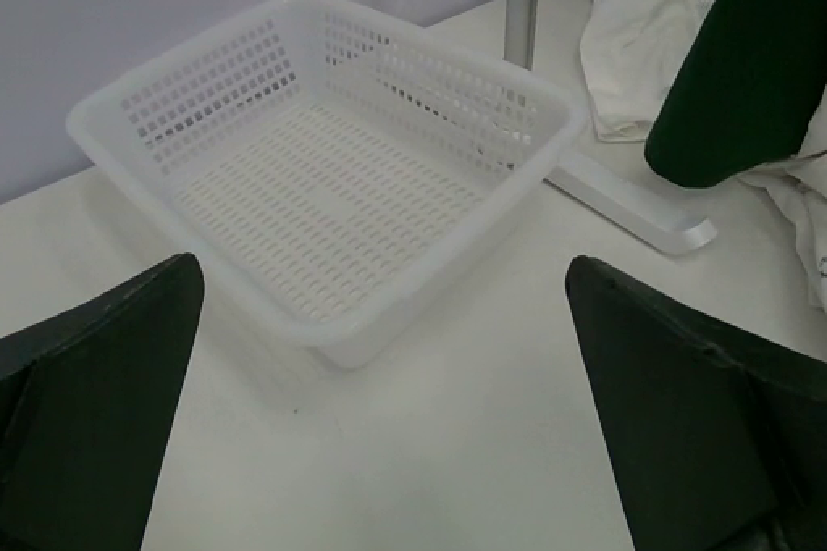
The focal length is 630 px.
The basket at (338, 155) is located 43.4 centimetres from the end effector's fingertips.
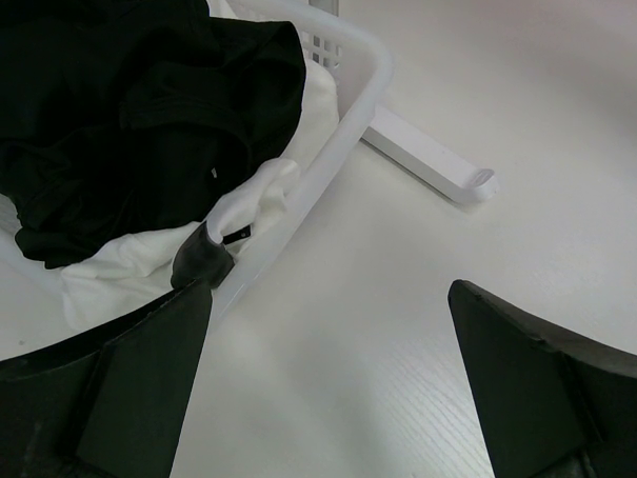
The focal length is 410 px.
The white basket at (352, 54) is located 22.4 centimetres from the end effector's fingertips.
